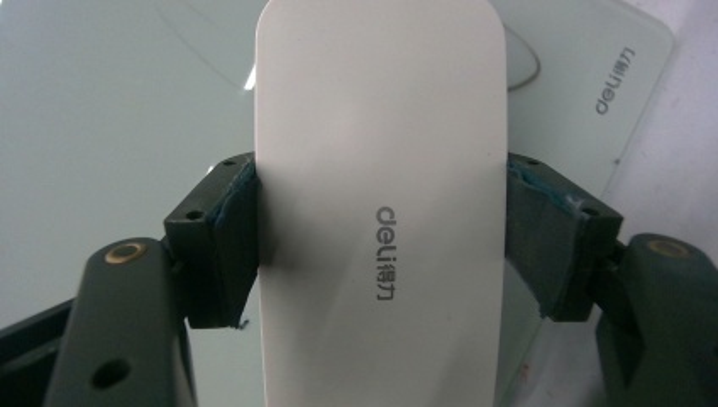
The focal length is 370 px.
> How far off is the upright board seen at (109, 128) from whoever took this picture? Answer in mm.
About 161 millimeters.
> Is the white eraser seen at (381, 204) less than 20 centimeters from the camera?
Yes.
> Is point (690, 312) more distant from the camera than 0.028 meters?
Yes.
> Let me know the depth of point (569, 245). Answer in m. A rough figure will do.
Roughly 0.07 meters.
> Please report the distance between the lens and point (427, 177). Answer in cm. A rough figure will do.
Roughly 9 centimeters.
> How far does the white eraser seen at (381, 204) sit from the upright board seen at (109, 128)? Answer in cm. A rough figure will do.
Approximately 14 centimeters.
